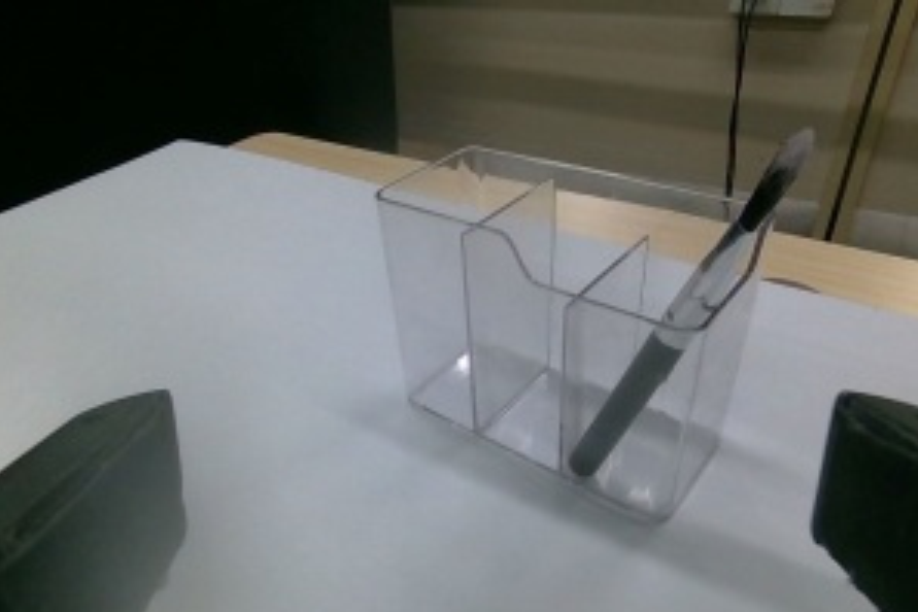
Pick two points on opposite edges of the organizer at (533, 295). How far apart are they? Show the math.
True size ≈ 11.4 cm
Edges: (521, 456), (582, 169)
Apparent size = √((582 - 521)² + (456 - 169)²) = 293 px
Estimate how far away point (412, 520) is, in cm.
25.4
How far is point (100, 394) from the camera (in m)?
0.334
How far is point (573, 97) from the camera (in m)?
1.512
